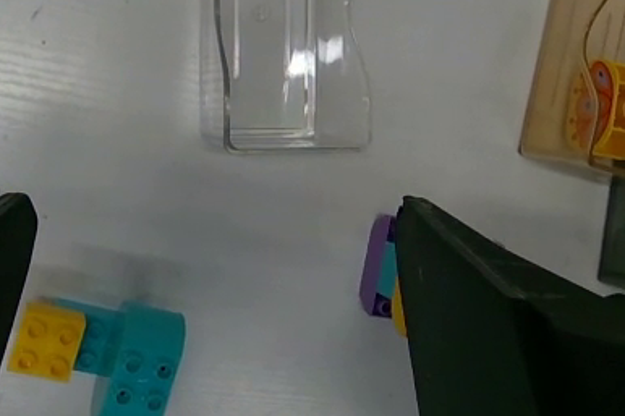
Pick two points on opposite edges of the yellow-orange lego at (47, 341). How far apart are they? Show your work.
Physical size: about 3.4 cm
Opposite edges: (39, 375), (57, 306)
Size in pixels = sqrt((57 - 39)^2 + (375 - 306)^2) = 71 px
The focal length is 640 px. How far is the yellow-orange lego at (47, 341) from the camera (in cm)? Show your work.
Depth = focal length * physical size / size in pixels = 640 * 3.4 / 71 = 30.6 cm
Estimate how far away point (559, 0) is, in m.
0.437
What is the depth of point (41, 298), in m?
0.352
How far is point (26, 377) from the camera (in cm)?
35.1
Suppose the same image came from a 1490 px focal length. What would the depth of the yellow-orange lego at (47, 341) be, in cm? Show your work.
Depth = focal length * physical size / size in pixels = 1490 * 3.4 / 71 = 71.4 cm
